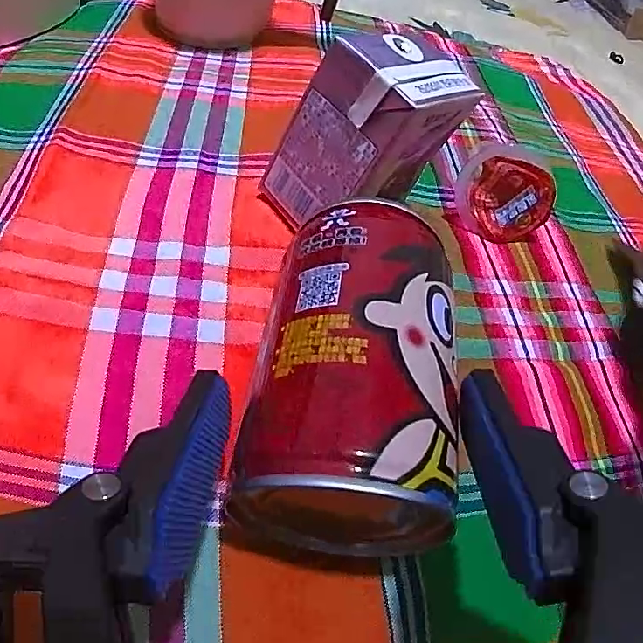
Prompt: Any idea how wide the red can is? In millimeters, please. Reply in plain English.
Response: roughly 43 millimetres

Prompt: Please tell me the depth of the red can as seen from the camera. In millimeters, please. Reply in plain English.
Response: It's roughly 93 millimetres from the lens.

